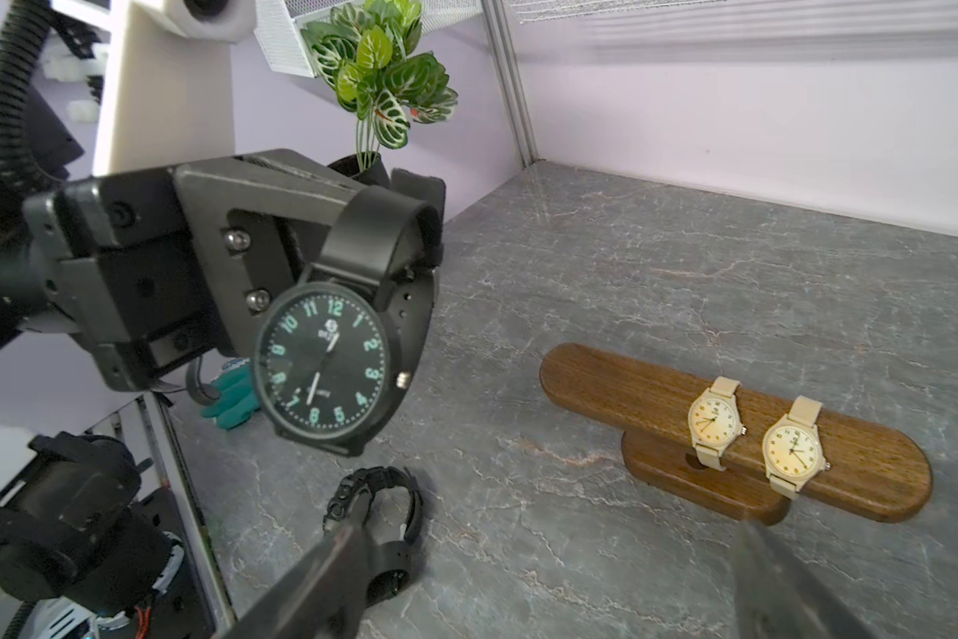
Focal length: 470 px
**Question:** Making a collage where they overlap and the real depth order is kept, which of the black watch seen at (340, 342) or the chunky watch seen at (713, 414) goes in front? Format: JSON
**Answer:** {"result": "the black watch"}

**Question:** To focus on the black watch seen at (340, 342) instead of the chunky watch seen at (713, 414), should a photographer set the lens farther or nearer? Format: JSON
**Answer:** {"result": "nearer"}

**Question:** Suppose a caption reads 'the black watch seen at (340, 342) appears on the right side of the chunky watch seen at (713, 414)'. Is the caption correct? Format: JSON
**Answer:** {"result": "no"}

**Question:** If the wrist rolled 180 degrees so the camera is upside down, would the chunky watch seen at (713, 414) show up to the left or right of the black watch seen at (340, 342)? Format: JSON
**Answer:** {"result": "left"}

